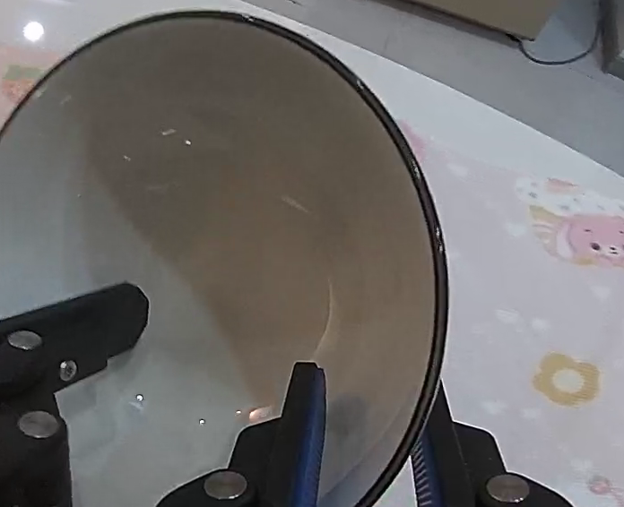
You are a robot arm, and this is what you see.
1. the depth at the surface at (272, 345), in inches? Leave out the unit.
5
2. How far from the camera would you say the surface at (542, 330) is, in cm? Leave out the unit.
23
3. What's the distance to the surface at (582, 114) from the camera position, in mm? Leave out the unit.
1181
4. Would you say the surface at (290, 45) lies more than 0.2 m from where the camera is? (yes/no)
no
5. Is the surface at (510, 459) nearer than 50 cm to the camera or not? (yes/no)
yes
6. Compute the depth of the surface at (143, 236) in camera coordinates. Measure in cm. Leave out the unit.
14
